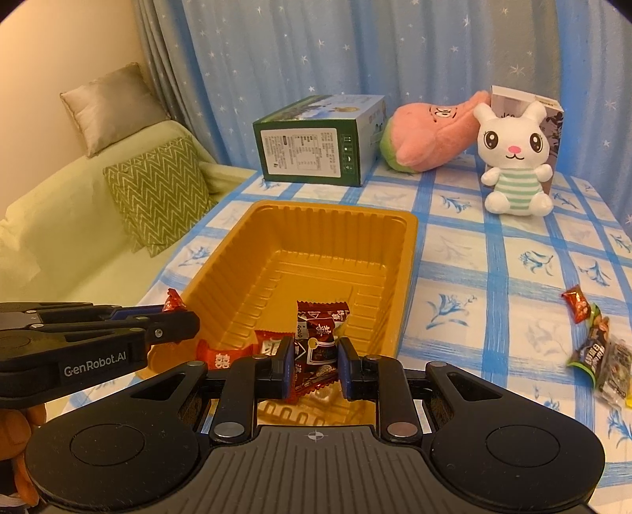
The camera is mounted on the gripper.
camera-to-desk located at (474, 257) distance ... 34.6 centimeters
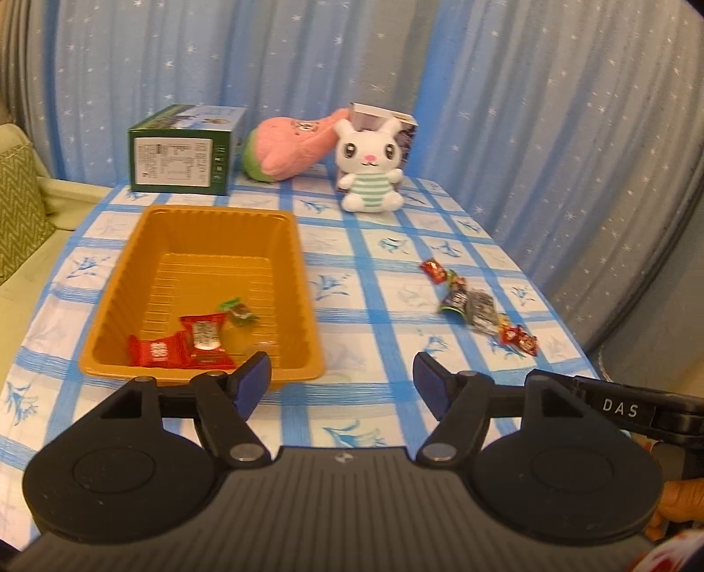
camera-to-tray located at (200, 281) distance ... 39.7 centimeters
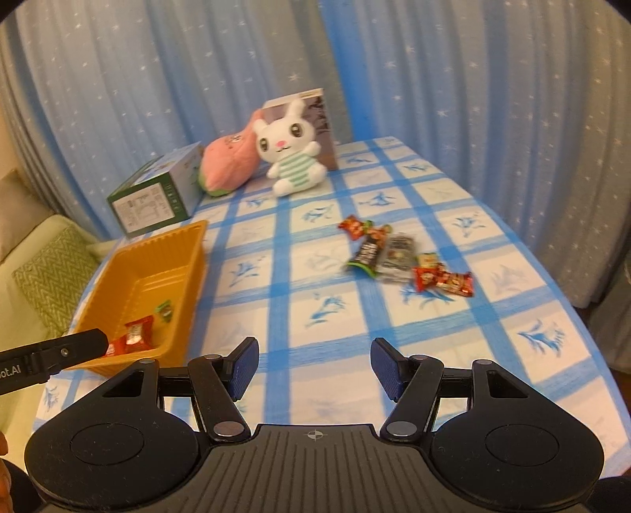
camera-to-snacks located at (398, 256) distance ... 36.3 centimeters
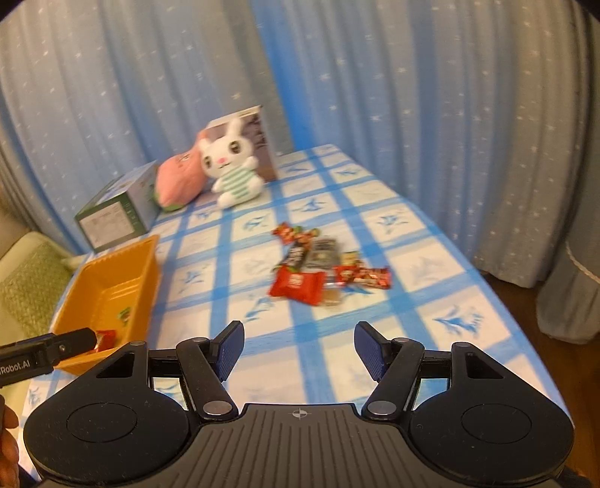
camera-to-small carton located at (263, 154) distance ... 64.1 centimeters
